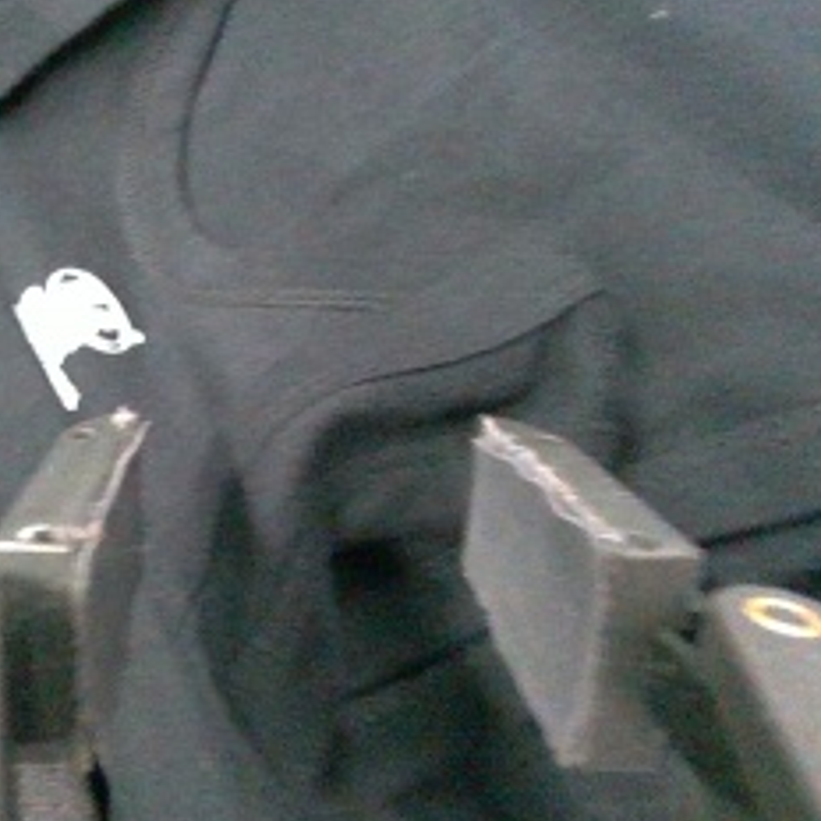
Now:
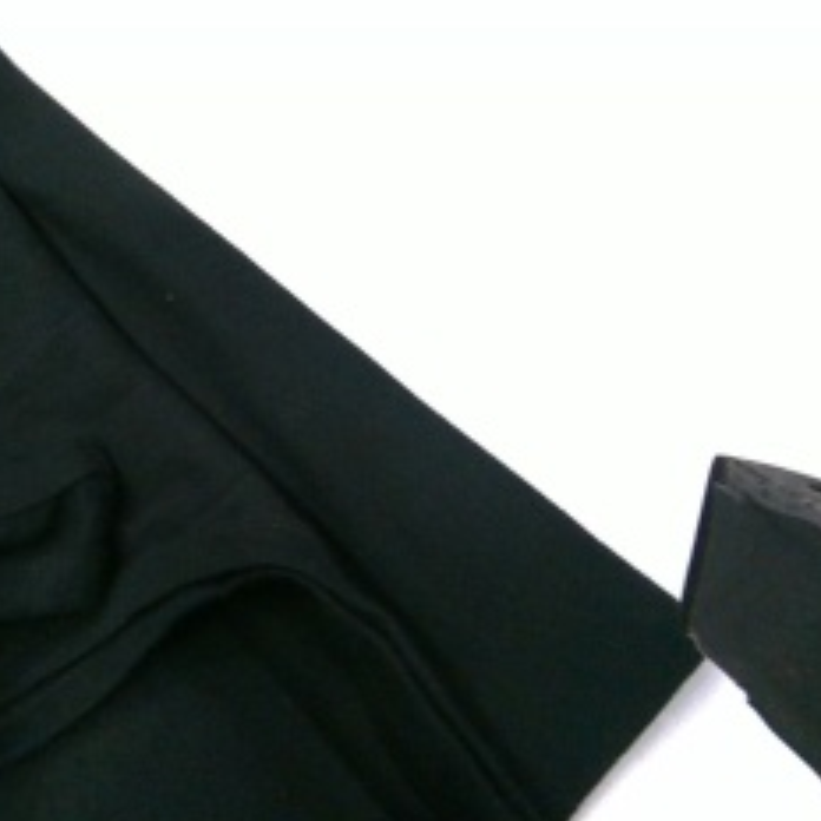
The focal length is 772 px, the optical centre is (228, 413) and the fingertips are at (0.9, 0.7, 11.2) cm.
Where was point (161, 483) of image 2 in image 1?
[707, 318]
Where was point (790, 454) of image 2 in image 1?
out of view
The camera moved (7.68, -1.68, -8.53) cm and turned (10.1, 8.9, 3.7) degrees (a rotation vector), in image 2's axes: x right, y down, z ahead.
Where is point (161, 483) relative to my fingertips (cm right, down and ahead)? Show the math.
Same point in image 1: (707, 318)
Lens distortion: small
Corrected for the turn = (707, 318) rotated by (-10.1, -8.9, -3.7) degrees = (549, 432)
Disparity in x = 549 - 161 = 388 px
Pixels from centre = 549 - 228 = 321 px
Depth = (focal length * move right - pixels from centre * move ahead) / disparity = (772 * 7.68 - 321 * (-8.53)) / 388 = (5928.96 - (-2738.13)) / 388 = 8667.09 / 388 = 22.3 cm
Right of the camera = (x - centre x) * depth / focal length = (161 - 228) * 22.3 / 772 = -1.9 cm
Down from the camera = (y - centre y) * depth / focal length = (483 - 413) * 22.3 / 772 = 2.0 cm
Offset = (right, down, depth) - fingertips = (-1.9, 2.0, 22.3) - (0.9, 0.7, 11.2) = (-2.8, 1.3, 11.1) cm
Between the fingers? no
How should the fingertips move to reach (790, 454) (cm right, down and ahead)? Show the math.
Same point in image 1: out of view, so can't triangulate
Estimated depth: about 20.5 cm
Right of the camera: about 15.1 cm
Down from the camera: about 1.1 cm
Offset = (right, down, depth) - fingertips = (15.1, 1.1, 20.5) - (0.9, 0.7, 11.2) = (14.2, 0.4, 9.3) cm
Between the fingers? no
